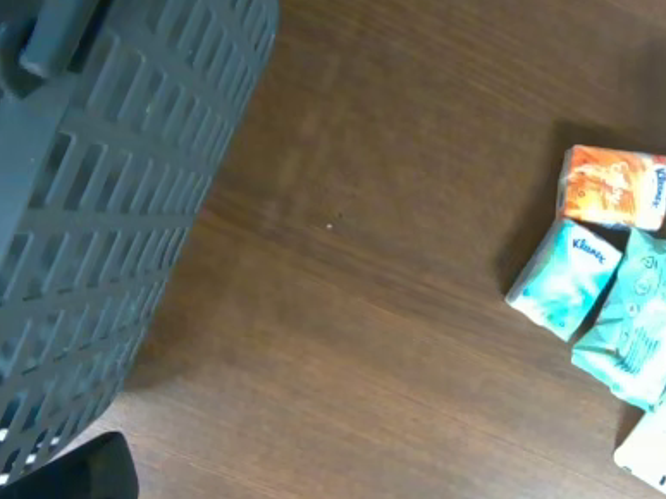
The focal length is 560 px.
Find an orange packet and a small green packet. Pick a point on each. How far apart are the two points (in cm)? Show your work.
Orange packet: pixel (613, 184), depth ≈ 39.7 cm
Small green packet: pixel (651, 315), depth ≈ 38.4 cm
Offset in the image plane ≈ 9.4 cm
Depth offset = 39.7 - 38.4 = 1.3 cm
Straight-line distance = √(offset in the image plane² + depth offset²) = √(9.4² + 1.3²) = 9.5 cm
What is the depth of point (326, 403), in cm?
42.4
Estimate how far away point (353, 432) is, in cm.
42.5
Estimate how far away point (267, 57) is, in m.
0.408
